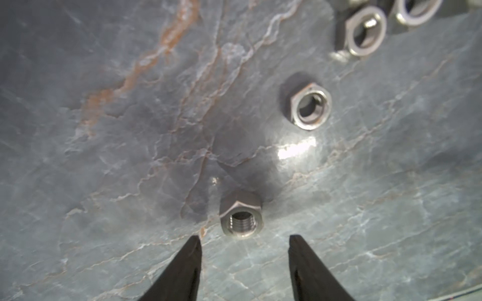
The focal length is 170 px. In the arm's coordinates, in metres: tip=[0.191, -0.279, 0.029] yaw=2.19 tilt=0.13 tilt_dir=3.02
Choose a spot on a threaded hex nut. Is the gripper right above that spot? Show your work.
Threaded hex nut: pixel (241, 219)
Going straight down, the gripper lands at: (241, 229)
Gap right in the picture ≈ 0.000 m
Gap up in the picture ≈ 0.003 m
Picture right, in the arm's axes = (cos(yaw), sin(yaw)) = (cos(2.19), sin(2.19)) = (-0.580, 0.814)
Picture up, in the arm's axes = (-sin(yaw), cos(yaw)) = (-0.814, -0.580)
Move = gap right × picture right + gap up × picture up = 0.000 × (-0.580, 0.814) + 0.003 × (-0.814, -0.580) = (-0.002, -0.002) m
New position = tip + move = (0.191, -0.279) + (-0.002, -0.002) = (0.189, -0.281) m
Length of the move = √((-0.002)² + (-0.002)²) = 0.003 m
Lined up (within 0.02 m)? 0.003 < 0.02, so yes
